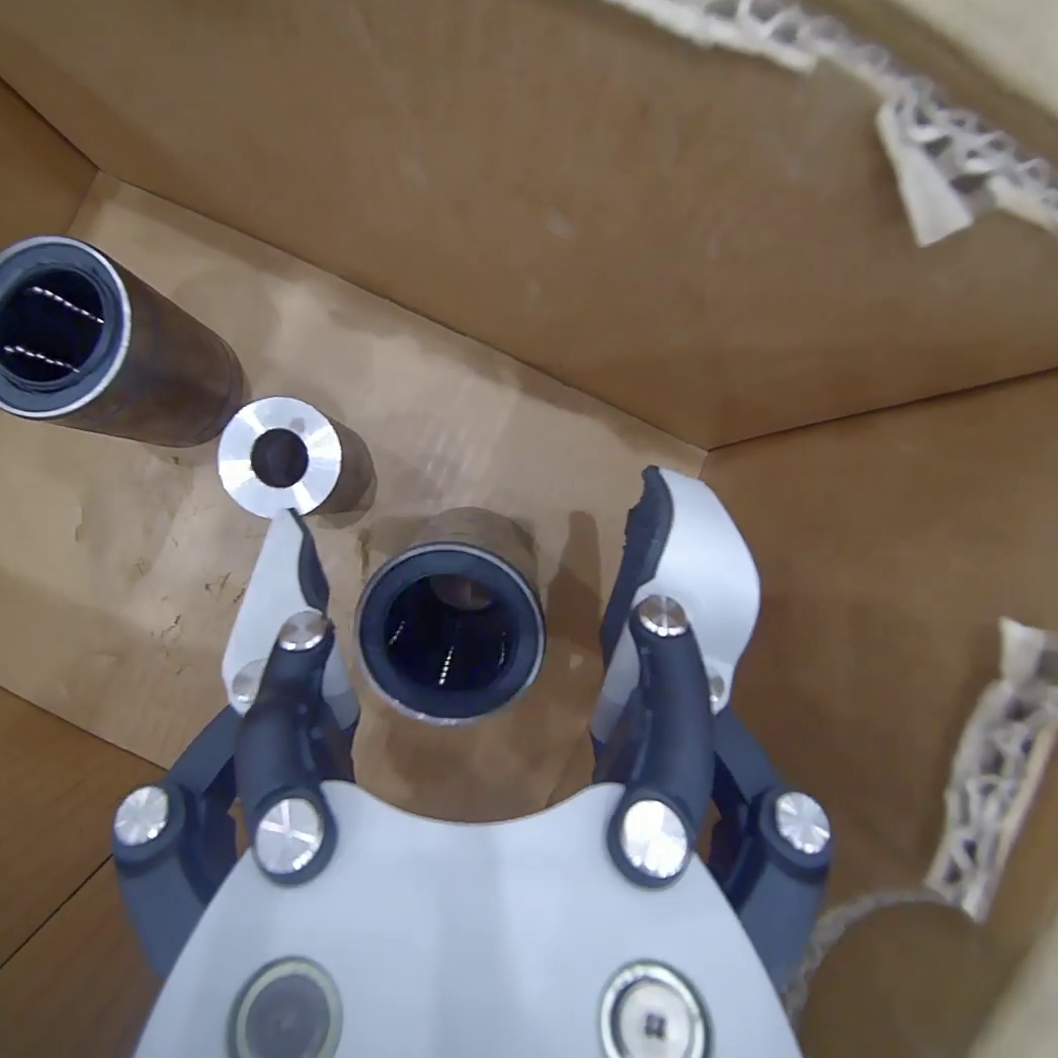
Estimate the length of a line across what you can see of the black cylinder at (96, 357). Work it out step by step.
Actual size ≈ 4.6 cm
Edge pixels: (52, 421), (147, 285)
Size in pixels = √((147 − 52)² + (421 − 285)²) = 166 px
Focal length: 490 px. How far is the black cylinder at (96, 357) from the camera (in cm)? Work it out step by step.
Depth = focal length × actual size / size in pixels = 490 × 4.6 / 166 = 13.6 cm
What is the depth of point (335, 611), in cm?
19.5
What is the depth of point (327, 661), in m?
0.088
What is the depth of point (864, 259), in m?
0.075
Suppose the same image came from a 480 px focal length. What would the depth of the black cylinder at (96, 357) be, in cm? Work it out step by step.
Depth = focal length × actual size / size in pixels = 480 × 4.6 / 166 = 13.3 cm
